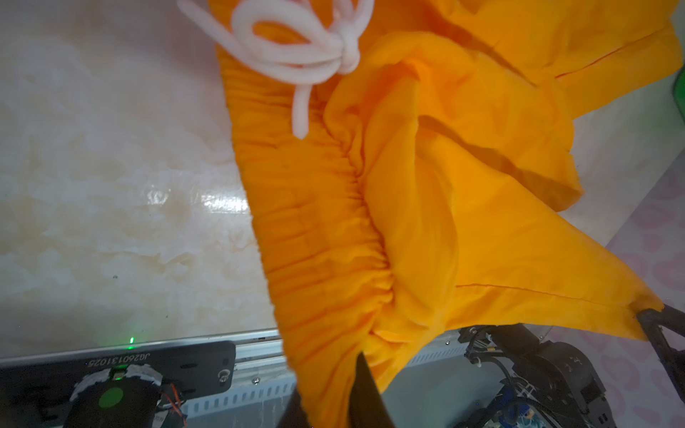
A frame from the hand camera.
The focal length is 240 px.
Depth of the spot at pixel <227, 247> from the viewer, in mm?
216 millimetres
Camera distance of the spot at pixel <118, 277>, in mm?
194 millimetres
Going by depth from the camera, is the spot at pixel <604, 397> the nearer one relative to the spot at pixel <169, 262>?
no
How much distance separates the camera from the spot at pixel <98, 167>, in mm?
158 millimetres
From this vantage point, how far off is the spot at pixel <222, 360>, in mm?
259 millimetres
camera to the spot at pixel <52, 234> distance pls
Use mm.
165 millimetres
